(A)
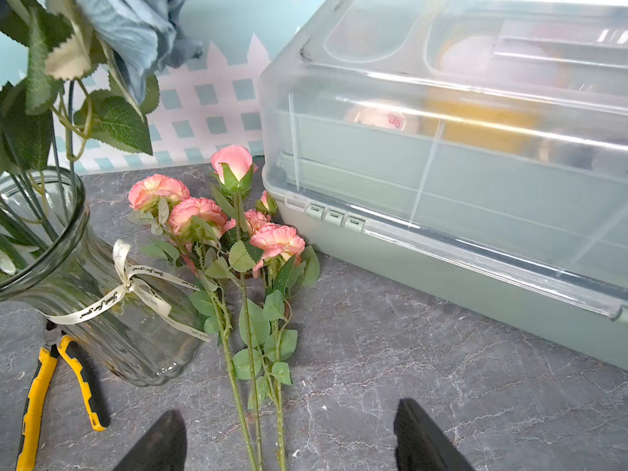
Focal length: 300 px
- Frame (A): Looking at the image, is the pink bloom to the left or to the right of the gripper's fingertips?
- Left.
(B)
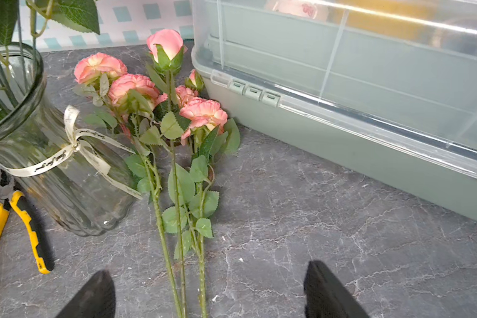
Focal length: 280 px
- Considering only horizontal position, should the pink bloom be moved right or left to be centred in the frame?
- Right.
